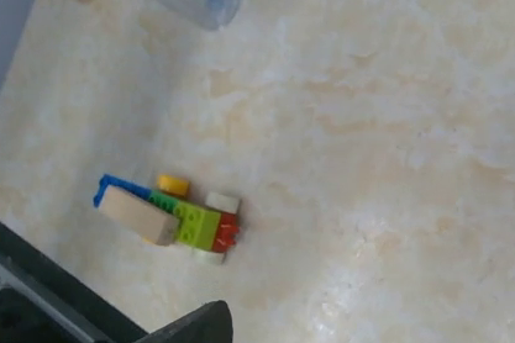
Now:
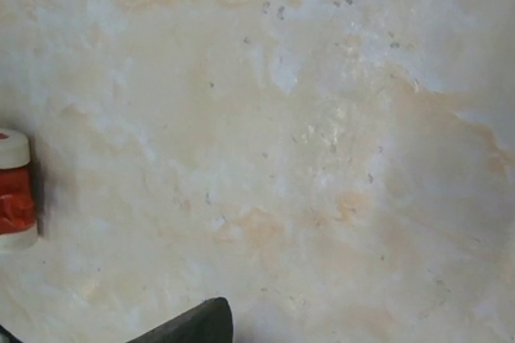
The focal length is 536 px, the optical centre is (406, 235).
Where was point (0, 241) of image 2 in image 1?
[207, 257]
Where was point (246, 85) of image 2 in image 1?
[394, 167]
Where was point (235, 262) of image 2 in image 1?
[366, 264]
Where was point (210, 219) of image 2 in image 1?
[355, 239]
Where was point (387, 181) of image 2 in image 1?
[465, 210]
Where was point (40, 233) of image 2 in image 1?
[223, 260]
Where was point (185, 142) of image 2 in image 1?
[350, 197]
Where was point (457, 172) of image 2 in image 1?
[502, 203]
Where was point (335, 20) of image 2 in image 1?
[447, 137]
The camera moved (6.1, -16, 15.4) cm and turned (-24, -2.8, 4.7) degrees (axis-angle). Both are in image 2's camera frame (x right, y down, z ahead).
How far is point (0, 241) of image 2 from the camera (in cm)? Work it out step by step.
Match in image 1: (207, 257)
Lens distortion: too large to triangulate
Depth ≈ 27.6 cm
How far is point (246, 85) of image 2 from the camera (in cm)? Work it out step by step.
Match in image 1: (394, 167)
Lens distortion: small
With the camera's turn undone = (394, 167) rotated by (24, 2.8, -4.7) degrees = (404, -89)
Shift in y = -89 - 85 = -174 px
Pixels from centre = -89 - 235 = -324 px
Depth = (focal length × move down - pixels from centre × move ahead) / shift = (536 × (-16) - (-324) × 15.4) / (-174) = (-8576 - (-4989.6)) / (-174) = -3586.4 / (-174) = 20.6 cm
